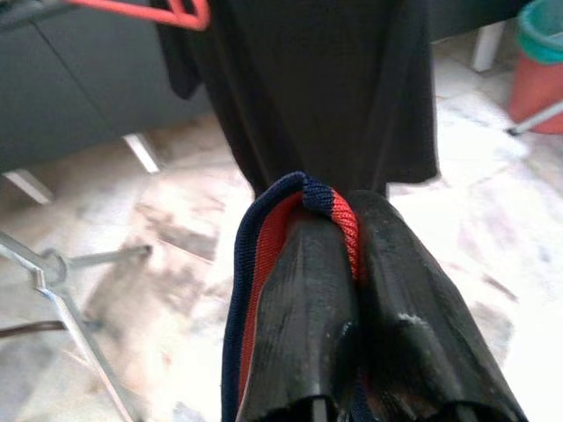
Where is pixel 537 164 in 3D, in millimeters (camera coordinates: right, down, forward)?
(641, -104, 898)

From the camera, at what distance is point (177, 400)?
2.413 feet

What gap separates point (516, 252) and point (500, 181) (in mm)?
202

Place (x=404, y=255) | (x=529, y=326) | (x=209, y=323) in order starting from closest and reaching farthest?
(x=404, y=255) → (x=529, y=326) → (x=209, y=323)

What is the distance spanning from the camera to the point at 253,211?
0.089m

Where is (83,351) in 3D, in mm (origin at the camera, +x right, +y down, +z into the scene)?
(-356, 260, 639)

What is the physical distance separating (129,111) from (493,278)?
3.082ft

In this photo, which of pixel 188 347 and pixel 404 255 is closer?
pixel 404 255

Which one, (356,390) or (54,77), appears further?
(54,77)

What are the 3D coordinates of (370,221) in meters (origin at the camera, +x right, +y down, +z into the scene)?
(0.018, 0.003, 0.072)

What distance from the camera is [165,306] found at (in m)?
0.877

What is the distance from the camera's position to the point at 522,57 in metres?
0.876

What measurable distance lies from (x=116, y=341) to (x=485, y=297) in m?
0.826

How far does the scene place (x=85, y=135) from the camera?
94.8 cm

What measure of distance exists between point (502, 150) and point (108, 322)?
43.43 inches

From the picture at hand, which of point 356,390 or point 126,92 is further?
point 126,92

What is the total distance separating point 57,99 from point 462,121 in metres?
1.080

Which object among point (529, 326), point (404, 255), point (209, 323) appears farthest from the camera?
point (209, 323)

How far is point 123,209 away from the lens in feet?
3.660

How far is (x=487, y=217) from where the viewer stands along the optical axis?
0.839 m

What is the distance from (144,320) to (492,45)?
4.135ft

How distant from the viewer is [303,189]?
2.97 inches

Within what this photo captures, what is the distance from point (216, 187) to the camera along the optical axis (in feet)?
3.573
